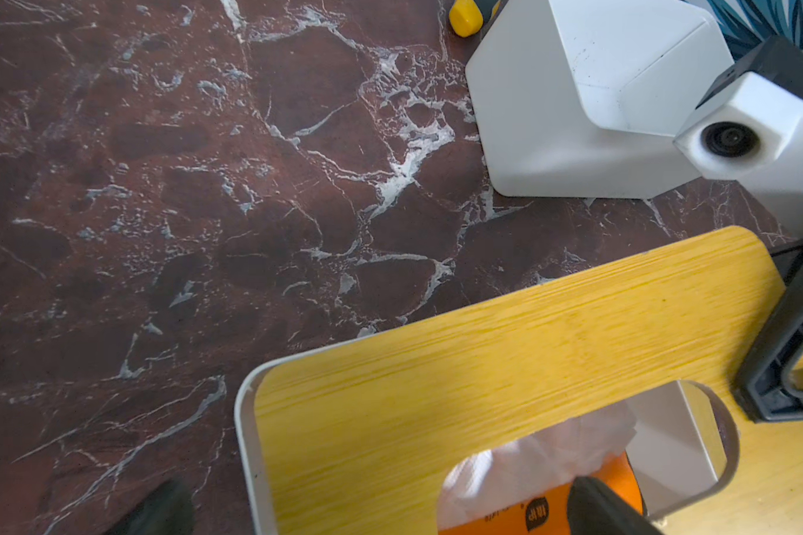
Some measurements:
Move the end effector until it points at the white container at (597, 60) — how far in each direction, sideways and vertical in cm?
right by 20.8, up by 8.6
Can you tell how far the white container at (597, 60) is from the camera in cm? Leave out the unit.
37.5
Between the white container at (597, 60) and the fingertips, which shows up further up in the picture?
the white container at (597, 60)
